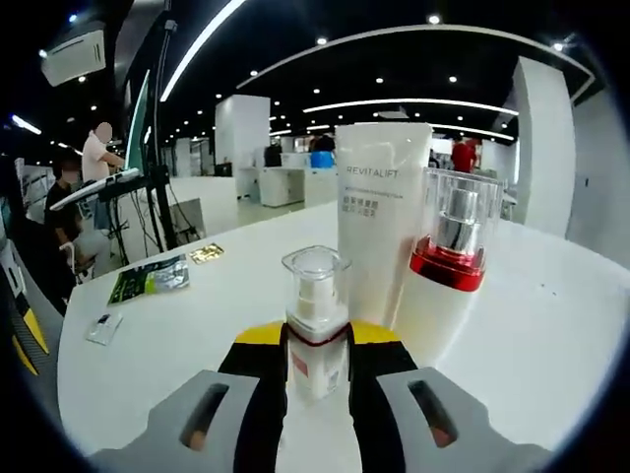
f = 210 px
**How far are the spot at (187, 172) and the spot at (372, 137) from each other? Measure in inches. Just the number.**
231.7

**Tell me how far into the scene the spot at (308, 111) sits, measured from the camera. Measure in inches. Just the number.**
204.3

**Please report the distance between the lens and the spot at (169, 214). Measure in inches. Just the number.**
21.4

**Compute the depth of the spot at (187, 172) in camera coordinates. Measure in inches. Just the number.**
181.6

**how far away is the spot at (383, 285) from the camera in this shot
Measure in inches. Just the number.**
4.4

**What distance is the spot at (170, 327) from the camera at? Measure in inches. Just the number.**
7.1

**the depth at the spot at (372, 137)? Measure in inches. Just the number.**
3.9

**How far away from the viewer does the spot at (166, 344) sit? Measure in inches. Just the number.**
6.1

